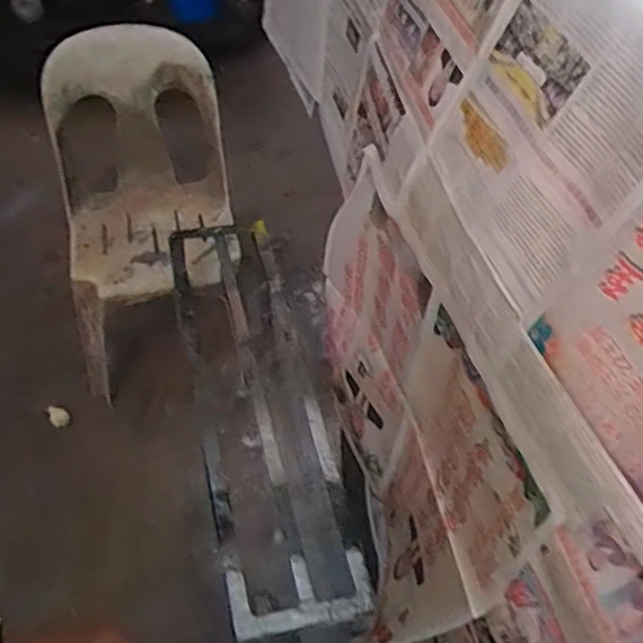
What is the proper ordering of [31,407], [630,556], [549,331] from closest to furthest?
[630,556], [549,331], [31,407]

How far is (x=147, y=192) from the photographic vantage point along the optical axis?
1.74m

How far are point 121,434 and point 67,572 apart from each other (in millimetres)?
356

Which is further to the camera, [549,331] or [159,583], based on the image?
[159,583]

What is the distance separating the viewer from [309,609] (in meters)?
0.97

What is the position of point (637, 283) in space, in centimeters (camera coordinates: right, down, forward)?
(26.9, -3.2, 57.3)

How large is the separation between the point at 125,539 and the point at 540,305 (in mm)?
1337

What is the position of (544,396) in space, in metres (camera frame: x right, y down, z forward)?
(0.220, 0.074, 0.667)

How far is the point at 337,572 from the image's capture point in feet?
5.17

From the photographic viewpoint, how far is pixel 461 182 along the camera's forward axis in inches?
31.22

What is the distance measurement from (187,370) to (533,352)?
1337mm

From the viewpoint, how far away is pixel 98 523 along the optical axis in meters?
1.69

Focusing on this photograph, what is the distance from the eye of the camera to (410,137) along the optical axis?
0.93 m

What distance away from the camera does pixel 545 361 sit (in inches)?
26.15

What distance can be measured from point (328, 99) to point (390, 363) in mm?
624

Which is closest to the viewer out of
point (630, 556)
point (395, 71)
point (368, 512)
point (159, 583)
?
point (630, 556)

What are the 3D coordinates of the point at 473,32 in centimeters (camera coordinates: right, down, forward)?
(17.9, -34.2, 79.7)

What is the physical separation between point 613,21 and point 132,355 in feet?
5.23

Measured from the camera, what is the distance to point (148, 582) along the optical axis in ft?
5.29

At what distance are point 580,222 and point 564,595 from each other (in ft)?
1.20

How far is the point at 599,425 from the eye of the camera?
1.994 feet

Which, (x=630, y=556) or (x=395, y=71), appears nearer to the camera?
(x=630, y=556)

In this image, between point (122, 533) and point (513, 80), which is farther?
point (122, 533)
